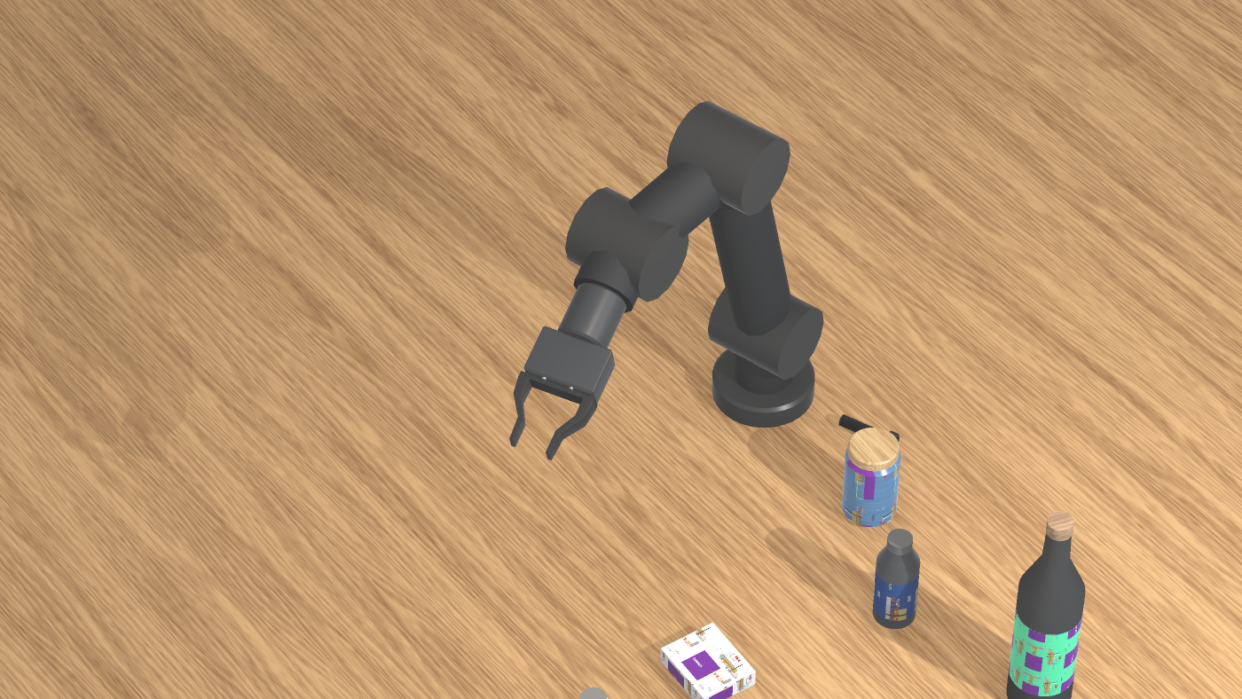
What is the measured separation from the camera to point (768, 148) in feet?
14.804

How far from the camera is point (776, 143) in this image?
178.10 inches

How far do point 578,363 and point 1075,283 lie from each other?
2.877ft

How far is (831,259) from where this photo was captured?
5118 millimetres

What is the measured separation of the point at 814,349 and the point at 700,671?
0.493m

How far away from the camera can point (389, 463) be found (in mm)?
4863

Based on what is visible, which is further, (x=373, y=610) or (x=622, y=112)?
(x=622, y=112)

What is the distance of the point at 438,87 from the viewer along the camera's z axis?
5348mm

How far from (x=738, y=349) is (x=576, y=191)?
463 millimetres

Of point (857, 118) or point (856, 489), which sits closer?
point (856, 489)

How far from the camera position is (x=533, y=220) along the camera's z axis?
5166 millimetres

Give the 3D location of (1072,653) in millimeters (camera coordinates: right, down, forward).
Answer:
(518, 348, 4523)

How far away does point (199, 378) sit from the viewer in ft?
16.285

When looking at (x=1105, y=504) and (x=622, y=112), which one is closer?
(x=1105, y=504)

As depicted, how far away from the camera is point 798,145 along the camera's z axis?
5.270 m

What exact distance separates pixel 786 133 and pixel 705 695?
99.9 centimetres

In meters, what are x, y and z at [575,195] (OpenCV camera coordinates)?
(-0.060, -0.203, 5.200)

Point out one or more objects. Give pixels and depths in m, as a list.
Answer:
- box (708, 664): 4.608 m
